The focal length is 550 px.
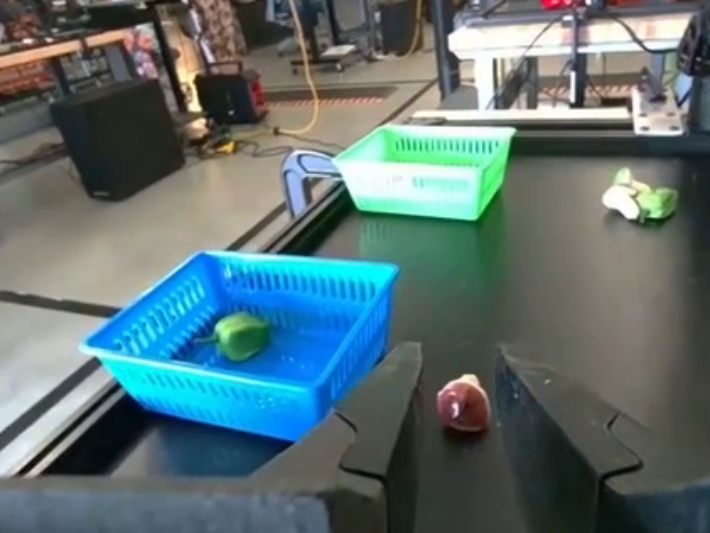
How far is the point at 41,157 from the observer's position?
12.191 ft

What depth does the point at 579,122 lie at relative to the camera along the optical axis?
65.6 centimetres

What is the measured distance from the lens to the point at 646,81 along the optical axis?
0.711 meters

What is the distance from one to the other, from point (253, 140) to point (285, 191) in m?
3.526

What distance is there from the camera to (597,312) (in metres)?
0.351

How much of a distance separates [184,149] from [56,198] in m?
0.876

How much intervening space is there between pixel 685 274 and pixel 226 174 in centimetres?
335.8

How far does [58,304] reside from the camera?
2410 mm

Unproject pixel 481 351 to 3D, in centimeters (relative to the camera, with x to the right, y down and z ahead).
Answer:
(8.0, 5.4, 33.8)

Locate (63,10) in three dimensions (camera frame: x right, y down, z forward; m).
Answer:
(-1.817, -1.605, 3.650)

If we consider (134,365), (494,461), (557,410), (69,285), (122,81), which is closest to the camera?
(557,410)

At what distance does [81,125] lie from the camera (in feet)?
10.614

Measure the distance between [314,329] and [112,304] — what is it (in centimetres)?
218.7

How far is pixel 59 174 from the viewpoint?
3965 millimetres

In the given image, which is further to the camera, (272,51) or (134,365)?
(272,51)

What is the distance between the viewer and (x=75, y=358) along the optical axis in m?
2.033

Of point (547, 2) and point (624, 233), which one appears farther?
point (547, 2)
